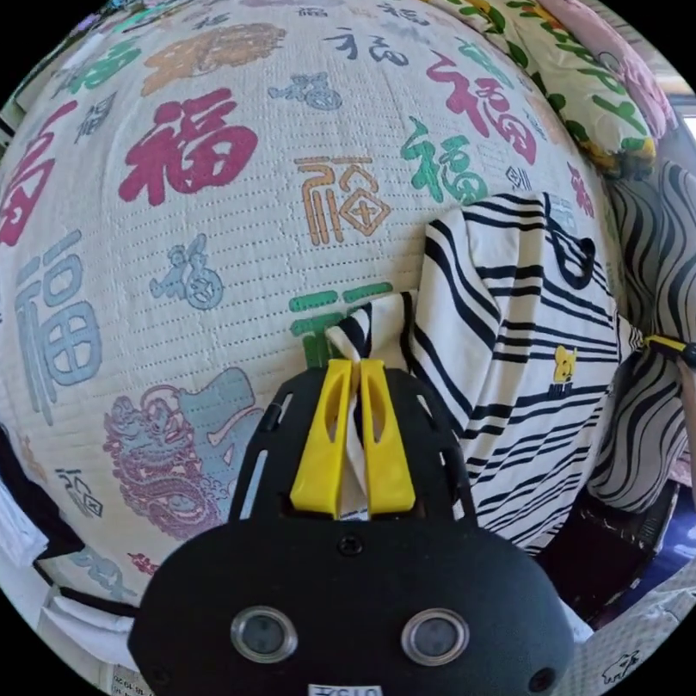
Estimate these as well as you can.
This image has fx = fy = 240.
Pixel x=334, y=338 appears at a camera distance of 17.1 centimetres.
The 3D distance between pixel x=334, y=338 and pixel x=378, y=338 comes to 3.5 centimetres.
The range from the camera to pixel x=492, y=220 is 20.4 centimetres.
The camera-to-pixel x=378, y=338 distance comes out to 18.3 centimetres.
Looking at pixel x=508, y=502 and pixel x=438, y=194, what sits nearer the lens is pixel x=438, y=194.
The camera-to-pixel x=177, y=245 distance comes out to 15.0 centimetres.
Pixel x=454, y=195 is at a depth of 20.0 centimetres.
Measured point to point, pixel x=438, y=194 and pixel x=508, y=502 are 41.6 centimetres apart.
